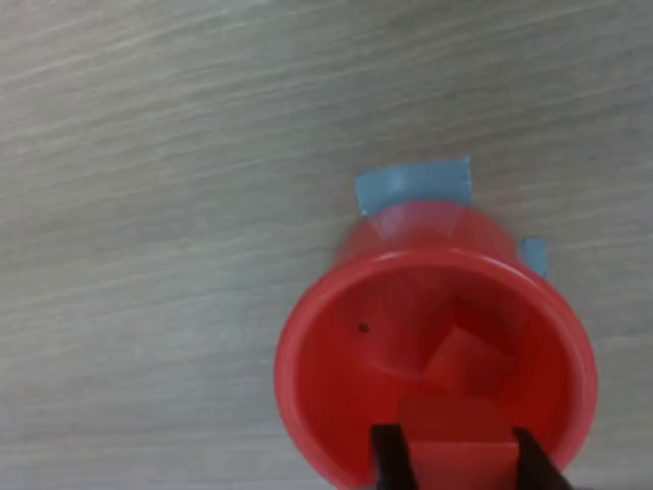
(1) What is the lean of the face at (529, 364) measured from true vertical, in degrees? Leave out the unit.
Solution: 8
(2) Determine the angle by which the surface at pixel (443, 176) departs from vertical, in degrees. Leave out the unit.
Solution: 89
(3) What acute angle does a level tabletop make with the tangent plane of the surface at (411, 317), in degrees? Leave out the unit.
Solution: 4
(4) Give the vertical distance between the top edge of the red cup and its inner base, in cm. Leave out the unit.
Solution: 7.1
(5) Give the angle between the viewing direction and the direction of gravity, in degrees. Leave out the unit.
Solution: 23
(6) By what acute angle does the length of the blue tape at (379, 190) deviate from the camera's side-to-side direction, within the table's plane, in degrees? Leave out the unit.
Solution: 9
